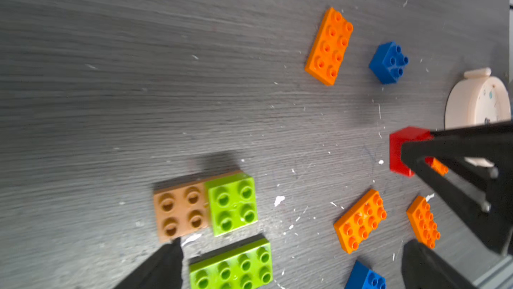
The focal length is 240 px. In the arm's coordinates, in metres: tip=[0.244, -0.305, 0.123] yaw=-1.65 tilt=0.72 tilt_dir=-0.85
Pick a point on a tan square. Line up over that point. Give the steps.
Tan square: at (181, 210)
Where the gripper would land: (227, 206)
Offset right in the image ≈ -0.026 m
Offset up in the image ≈ -0.004 m
Image right, in the arm's axes = (cos(yaw), sin(yaw)) = (cos(-1.65), sin(-1.65)) = (-0.079, -0.997)
Image up, in the arm's axes = (-sin(yaw), cos(yaw)) = (0.997, -0.079)
Move = offset right · image right + offset up · image up = -0.026 · (-0.079, -0.997) + (-0.004) · (0.997, -0.079) = (-0.002, 0.026) m
Target = tip + move = (0.244, -0.305) + (-0.002, 0.026) = (0.242, -0.279) m
Length of the move = √((-0.002)² + 0.026²) = 0.026 m
Lined up before moving (within 0.02 m)? 0.026 ≥ 0.02, so no
